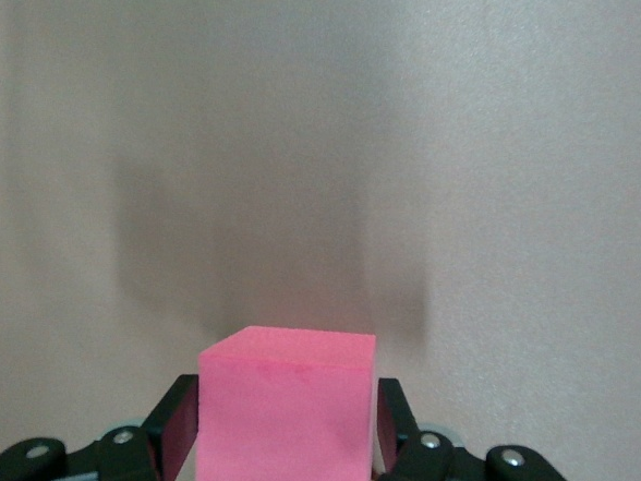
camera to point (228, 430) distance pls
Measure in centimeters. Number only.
14.5
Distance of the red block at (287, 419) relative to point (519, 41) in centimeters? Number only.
18.2
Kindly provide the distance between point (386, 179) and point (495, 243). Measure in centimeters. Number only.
5.6
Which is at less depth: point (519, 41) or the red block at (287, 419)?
red block at (287, 419)
